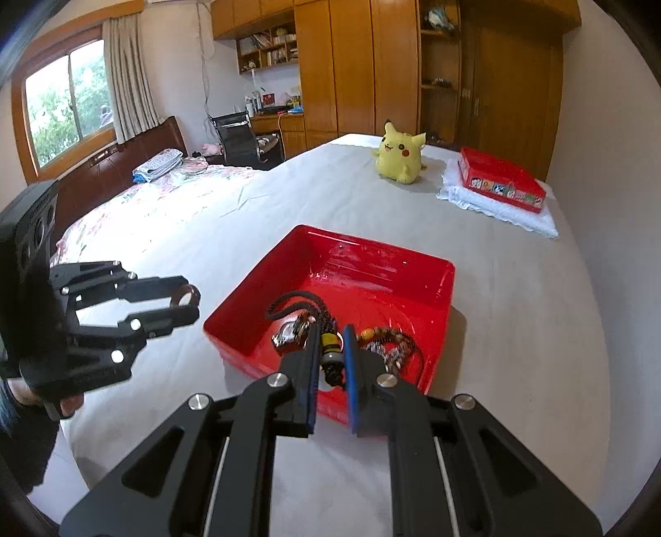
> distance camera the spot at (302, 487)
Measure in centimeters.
Close to 18.3 cm.
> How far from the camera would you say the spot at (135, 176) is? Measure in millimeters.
About 1658 mm.
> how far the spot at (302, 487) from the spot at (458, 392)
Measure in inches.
About 8.0 in, straight-line.
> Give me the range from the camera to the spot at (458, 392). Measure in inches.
Looks like 9.7 in.
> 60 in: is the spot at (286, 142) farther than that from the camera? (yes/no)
Yes.
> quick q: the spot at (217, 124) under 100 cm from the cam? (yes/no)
No.
